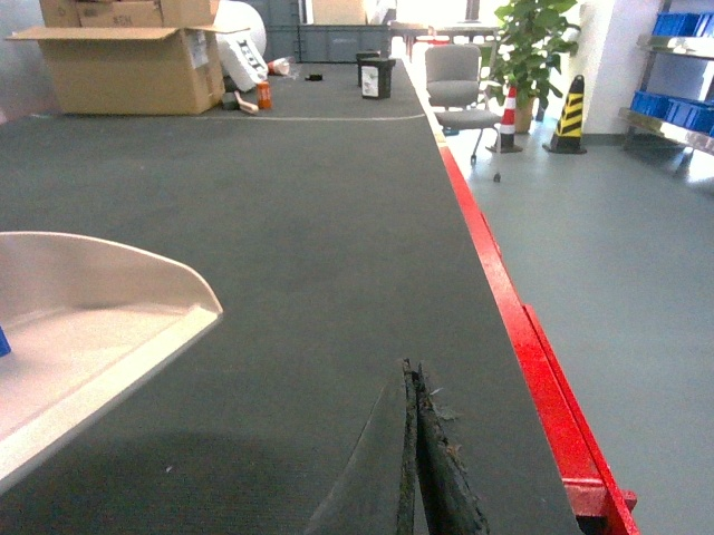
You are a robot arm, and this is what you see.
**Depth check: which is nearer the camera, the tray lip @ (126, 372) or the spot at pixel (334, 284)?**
the tray lip @ (126, 372)

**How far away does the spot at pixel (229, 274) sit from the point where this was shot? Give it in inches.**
around 22.5 inches

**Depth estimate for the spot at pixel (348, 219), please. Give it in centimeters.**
around 72.6 centimeters

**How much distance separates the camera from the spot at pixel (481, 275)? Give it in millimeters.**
around 566 millimeters

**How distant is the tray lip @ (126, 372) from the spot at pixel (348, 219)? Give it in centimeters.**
around 51.4 centimeters

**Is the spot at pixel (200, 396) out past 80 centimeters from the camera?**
no

